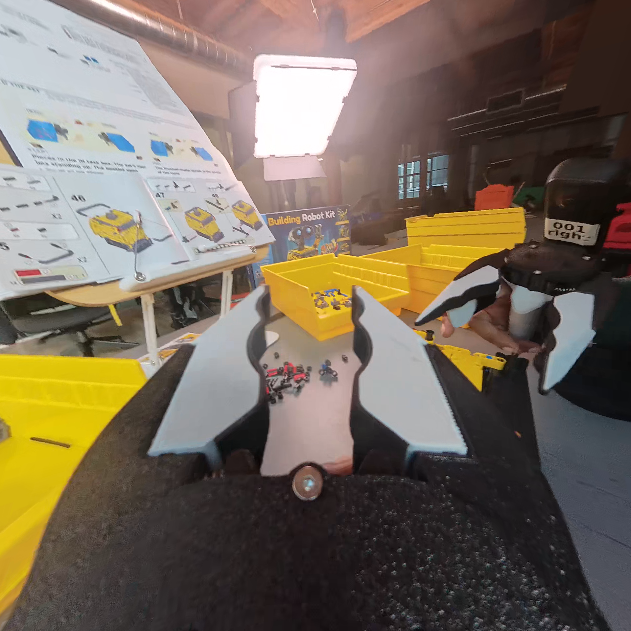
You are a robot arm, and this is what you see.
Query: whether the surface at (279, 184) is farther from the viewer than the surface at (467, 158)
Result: no
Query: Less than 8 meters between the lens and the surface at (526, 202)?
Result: yes
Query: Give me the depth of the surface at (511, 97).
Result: 4.22 meters
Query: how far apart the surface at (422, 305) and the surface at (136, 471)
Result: 0.53 meters
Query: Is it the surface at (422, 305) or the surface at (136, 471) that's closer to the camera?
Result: the surface at (136, 471)
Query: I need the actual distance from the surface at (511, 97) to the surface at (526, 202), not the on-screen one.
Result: 2.10 meters
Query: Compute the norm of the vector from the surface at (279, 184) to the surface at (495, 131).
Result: 5.54 meters
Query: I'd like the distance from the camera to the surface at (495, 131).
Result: 4.44 meters
